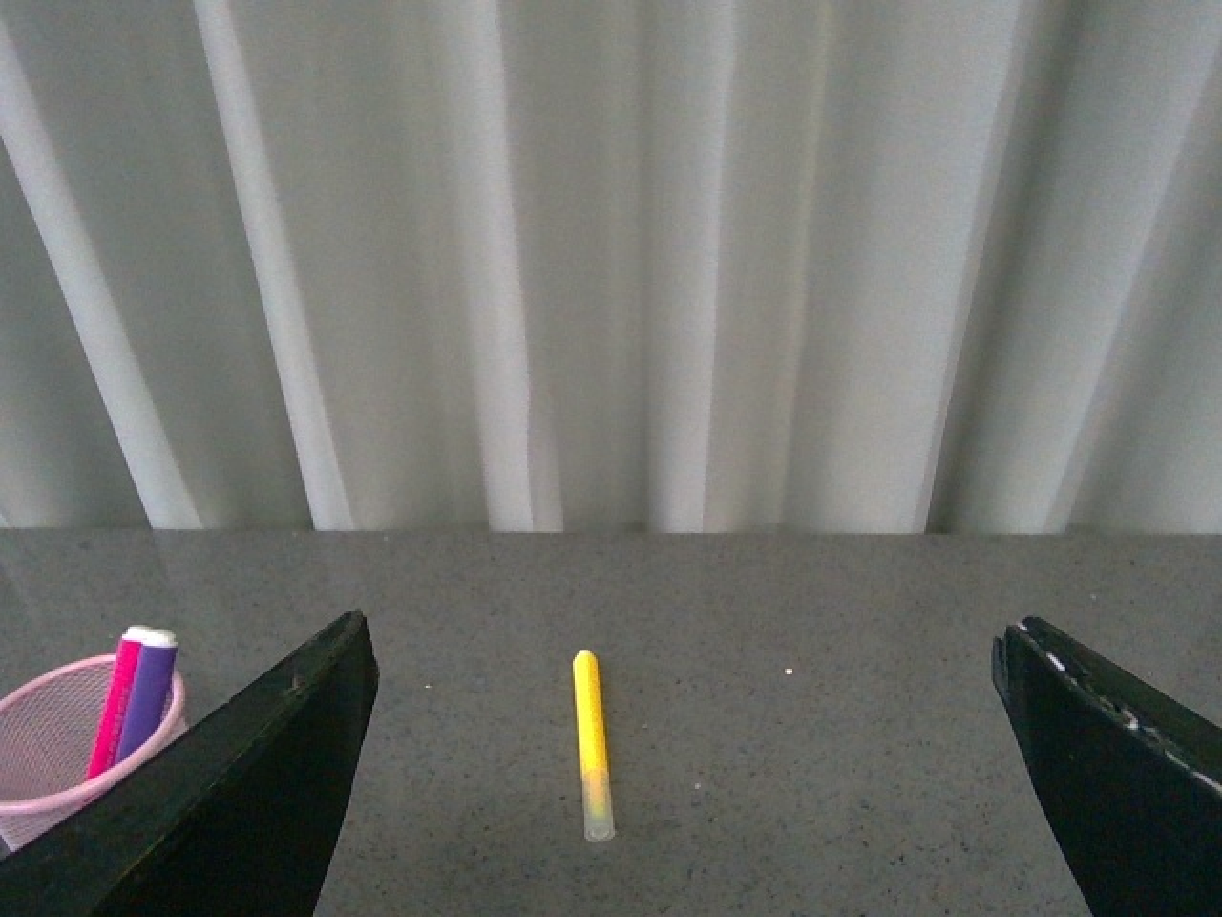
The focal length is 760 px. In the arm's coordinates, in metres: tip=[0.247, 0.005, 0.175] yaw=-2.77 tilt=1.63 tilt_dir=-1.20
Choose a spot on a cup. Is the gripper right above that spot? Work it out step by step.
Cup: at (77, 719)
Spot straight below the gripper: below the image
Offset right in the image ≈ -0.287 m
Offset up in the image ≈ 0.204 m
Image right, in the arm's axes = (cos(yaw), sin(yaw)) = (cos(-2.77), sin(-2.77)) = (-0.932, -0.363)
Image up, in the arm's axes = (-sin(yaw), cos(yaw)) = (0.363, -0.932)
Move = offset right × image right + offset up × image up = -0.287 × (-0.932, -0.363) + 0.204 × (0.363, -0.932) = (0.342, -0.086) m
New position = tip + move = (0.247, 0.005) + (0.342, -0.086) = (0.589, -0.081) m
Distance to move = √(0.342² + (-0.086)²) = 0.353 m
Lined up (within 0.02 m)? 0.353 ≥ 0.02, so no
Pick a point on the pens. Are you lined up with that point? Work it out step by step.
Pens: at (136, 688)
Spot straight below the gripper: below the image
Offset right in the image ≈ -0.242 m
Offset up in the image ≈ 0.194 m
Image right, in the arm's axes = (cos(yaw), sin(yaw)) = (cos(-2.77), sin(-2.77)) = (-0.932, -0.363)
Image up, in the arm's axes = (-sin(yaw), cos(yaw)) = (0.363, -0.932)
Move = offset right × image right + offset up × image up = -0.242 × (-0.932, -0.363) + 0.194 × (0.363, -0.932) = (0.296, -0.093) m
New position = tip + move = (0.247, 0.005) + (0.296, -0.093) = (0.543, -0.088) m
Distance to move = √(0.296² + (-0.093)²) = 0.310 m
Lined up (within 0.02 m)? 0.310 ≥ 0.02, so no
